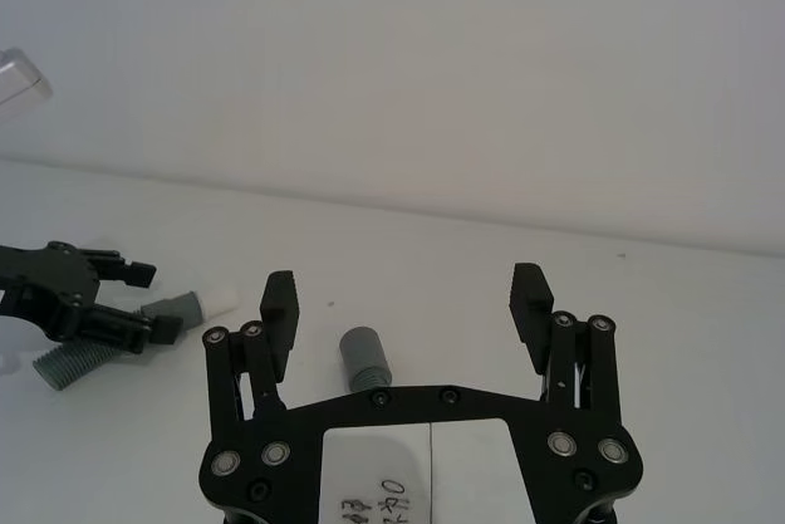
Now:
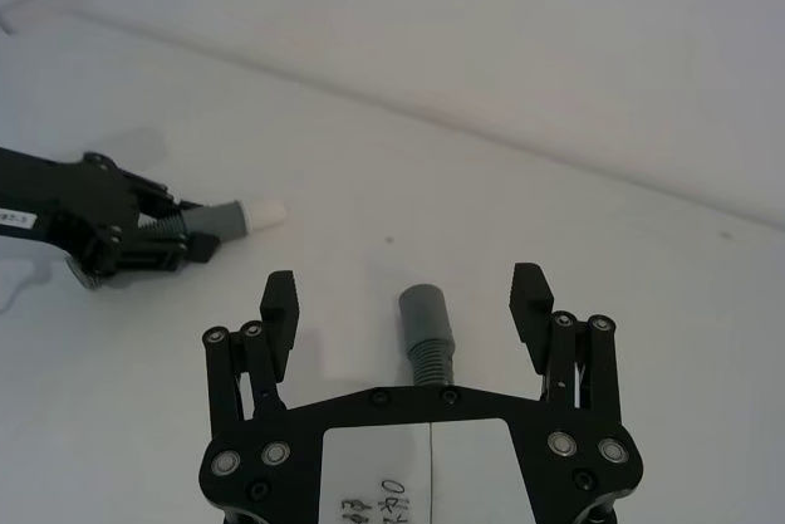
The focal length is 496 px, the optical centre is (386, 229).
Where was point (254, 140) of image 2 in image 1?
[204, 239]
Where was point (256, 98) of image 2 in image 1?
[205, 204]
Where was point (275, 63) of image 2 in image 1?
[219, 172]
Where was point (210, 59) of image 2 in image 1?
[160, 176]
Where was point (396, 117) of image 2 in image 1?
[331, 204]
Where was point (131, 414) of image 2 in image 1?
[99, 491]
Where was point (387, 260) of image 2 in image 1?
[332, 323]
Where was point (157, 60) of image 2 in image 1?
[112, 184]
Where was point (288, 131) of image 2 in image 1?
[235, 227]
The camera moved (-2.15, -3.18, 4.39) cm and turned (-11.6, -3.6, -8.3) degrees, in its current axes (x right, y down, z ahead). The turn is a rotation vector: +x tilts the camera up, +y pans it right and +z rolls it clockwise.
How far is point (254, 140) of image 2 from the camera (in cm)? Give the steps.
In image 1: (204, 239)
Lens distortion: small
Corrected for the turn = (204, 239) rotated by (11.6, 3.6, 8.3) degrees = (243, 114)
Shift in y = 114 - 140 = -26 px
Pixels from centre = 114 - 229 = -115 px
Depth = (focal length * move down - pixels from centre * move ahead) / shift = (496 * (-3.18) - (-115) * 4.39) / (-26) = (-1577.28 - (-504.85)) / (-26) = -1072.43 / (-26) = 41.2 cm
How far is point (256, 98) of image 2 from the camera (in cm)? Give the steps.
In image 1: (205, 204)
Lens distortion: small
Corrected for the turn = (205, 204) rotated by (11.6, 3.6, 8.3) degrees = (247, 78)
Shift in y = 78 - 98 = -20 px
Pixels from centre = 78 - 229 = -151 px
Depth = (focal length * move down - pixels from centre * move ahead) / shift = (496 * (-3.18) - (-151) * 4.39) / (-20) = (-1577.28 - (-662.89)) / (-20) = -914.39 / (-20) = 45.7 cm
